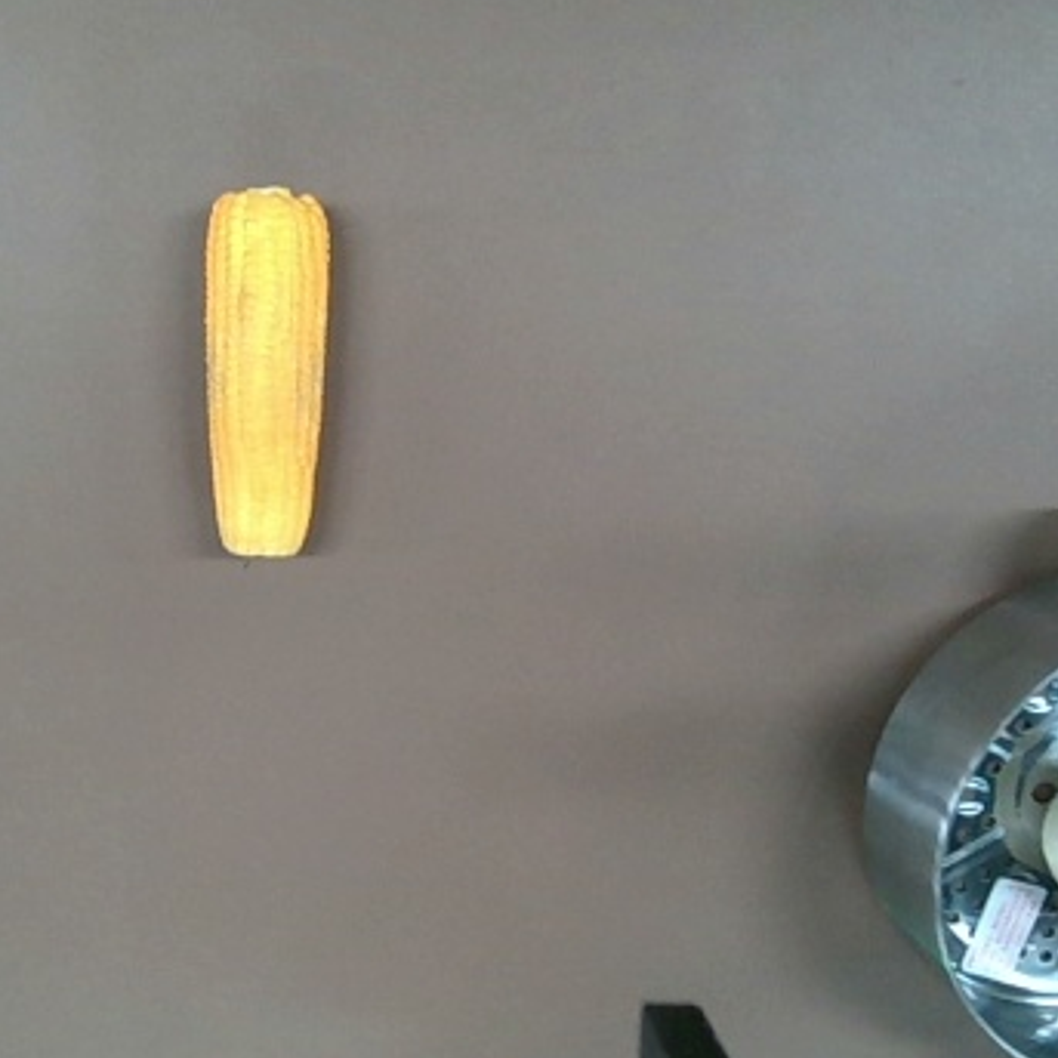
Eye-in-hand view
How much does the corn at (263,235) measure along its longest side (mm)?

About 151 millimeters

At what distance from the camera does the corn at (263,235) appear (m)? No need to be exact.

About 0.48 meters

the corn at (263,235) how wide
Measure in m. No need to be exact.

About 0.05 meters

